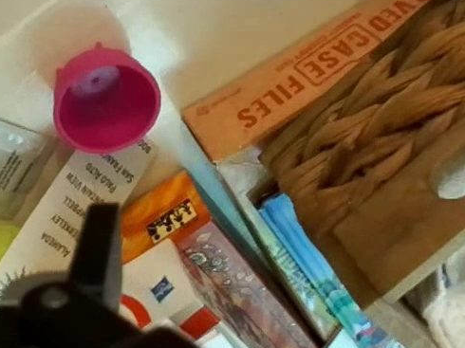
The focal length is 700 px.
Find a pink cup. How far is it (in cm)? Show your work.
Location: (106, 105)
Opposite edges: (107, 47), (107, 154)
Apparent span = 154 - 47 = 107 px
Real span ≈ 5.9 cm
Distance from the camera = focal length * real span / apparent span = 700 * 5.9 / 107 = 38.6 cm
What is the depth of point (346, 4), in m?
0.42
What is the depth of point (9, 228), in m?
0.41
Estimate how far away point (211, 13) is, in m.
0.40
